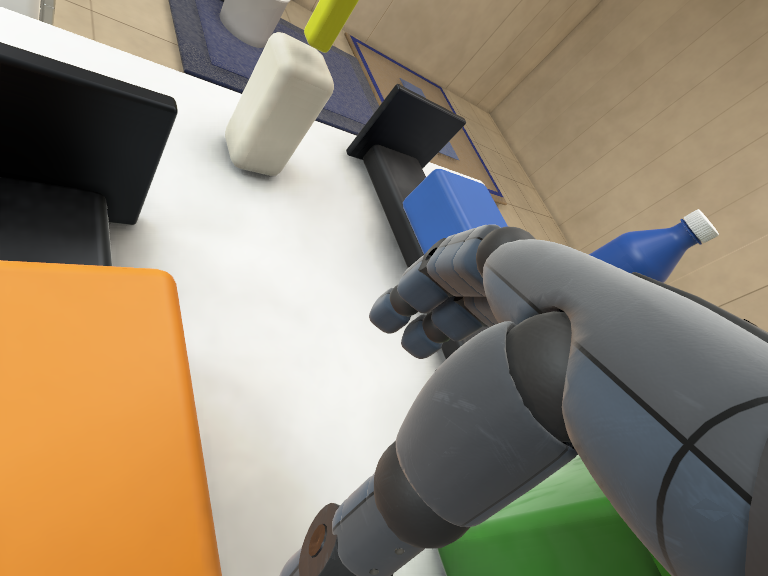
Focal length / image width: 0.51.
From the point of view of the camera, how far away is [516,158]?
4.132 meters

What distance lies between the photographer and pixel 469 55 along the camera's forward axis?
11.897 ft

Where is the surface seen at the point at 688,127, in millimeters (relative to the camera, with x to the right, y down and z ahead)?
(2310, -1218, 3104)

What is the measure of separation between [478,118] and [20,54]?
14.138 feet

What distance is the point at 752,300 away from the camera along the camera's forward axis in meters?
2.815

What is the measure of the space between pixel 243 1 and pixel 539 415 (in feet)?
7.783

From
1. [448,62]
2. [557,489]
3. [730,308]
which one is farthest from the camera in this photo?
[448,62]

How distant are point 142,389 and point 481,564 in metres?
0.232

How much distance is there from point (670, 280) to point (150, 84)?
3708 mm

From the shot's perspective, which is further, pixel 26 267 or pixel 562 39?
pixel 562 39

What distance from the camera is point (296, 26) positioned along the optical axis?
8.243ft

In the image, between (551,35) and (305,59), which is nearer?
(305,59)

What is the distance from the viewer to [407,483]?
0.082 metres

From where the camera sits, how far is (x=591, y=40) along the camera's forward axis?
11.935 feet

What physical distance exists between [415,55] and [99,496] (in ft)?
12.797

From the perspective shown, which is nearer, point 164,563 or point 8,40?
point 164,563

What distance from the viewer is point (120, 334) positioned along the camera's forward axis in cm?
14.6

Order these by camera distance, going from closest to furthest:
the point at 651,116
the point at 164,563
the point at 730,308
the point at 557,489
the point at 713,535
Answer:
1. the point at 713,535
2. the point at 164,563
3. the point at 557,489
4. the point at 730,308
5. the point at 651,116

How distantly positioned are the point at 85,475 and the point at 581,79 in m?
4.473

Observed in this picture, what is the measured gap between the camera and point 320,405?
289mm

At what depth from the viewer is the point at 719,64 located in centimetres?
297.9

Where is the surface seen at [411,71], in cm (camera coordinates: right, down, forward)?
(22.7, -178.7, 337.8)

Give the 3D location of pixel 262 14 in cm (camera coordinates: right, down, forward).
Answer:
(-57.6, -129.7, 194.1)
